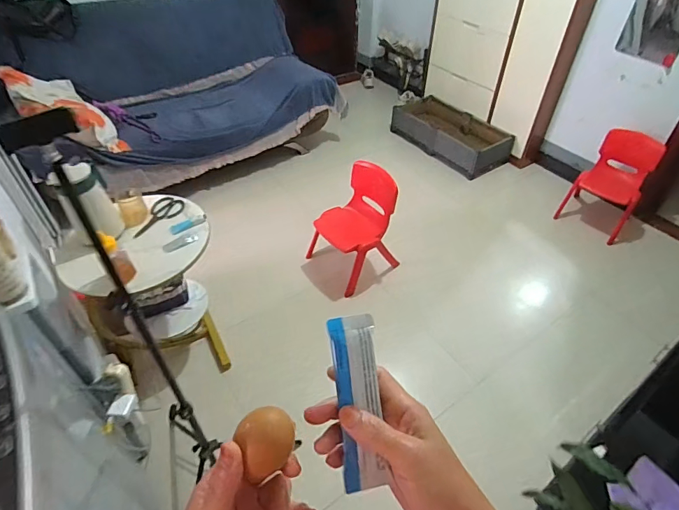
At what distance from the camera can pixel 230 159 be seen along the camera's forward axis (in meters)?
2.375

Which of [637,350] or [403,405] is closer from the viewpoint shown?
[403,405]

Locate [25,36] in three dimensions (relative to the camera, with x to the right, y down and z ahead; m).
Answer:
(-1.515, -1.064, 2.000)

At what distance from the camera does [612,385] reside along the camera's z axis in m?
1.681

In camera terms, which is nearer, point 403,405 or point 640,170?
point 403,405

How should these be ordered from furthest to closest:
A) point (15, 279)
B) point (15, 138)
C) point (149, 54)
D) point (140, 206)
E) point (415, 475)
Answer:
point (149, 54) > point (140, 206) > point (15, 279) > point (15, 138) > point (415, 475)

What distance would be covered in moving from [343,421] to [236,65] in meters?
2.773

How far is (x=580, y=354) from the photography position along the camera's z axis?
5.854 ft

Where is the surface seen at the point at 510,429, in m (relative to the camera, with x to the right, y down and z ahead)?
(0.672, 0.681, 1.625)

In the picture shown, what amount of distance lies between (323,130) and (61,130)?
2280 millimetres

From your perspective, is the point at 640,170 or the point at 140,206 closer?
the point at 140,206

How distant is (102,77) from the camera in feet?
7.423

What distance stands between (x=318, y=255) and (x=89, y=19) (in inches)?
67.70

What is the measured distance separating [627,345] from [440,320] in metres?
0.769

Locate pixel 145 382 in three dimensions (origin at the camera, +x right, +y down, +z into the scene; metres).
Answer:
(-0.698, 0.455, 1.546)

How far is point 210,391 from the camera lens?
1.679 metres

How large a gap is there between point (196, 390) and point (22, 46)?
185.3 cm

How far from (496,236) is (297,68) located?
1527 millimetres

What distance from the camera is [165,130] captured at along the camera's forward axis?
2264 millimetres

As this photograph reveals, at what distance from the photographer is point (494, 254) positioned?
2.101 meters

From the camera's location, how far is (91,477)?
43.47 inches

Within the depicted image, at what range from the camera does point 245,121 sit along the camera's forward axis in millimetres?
2377

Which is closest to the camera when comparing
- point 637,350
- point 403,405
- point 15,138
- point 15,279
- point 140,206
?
point 403,405
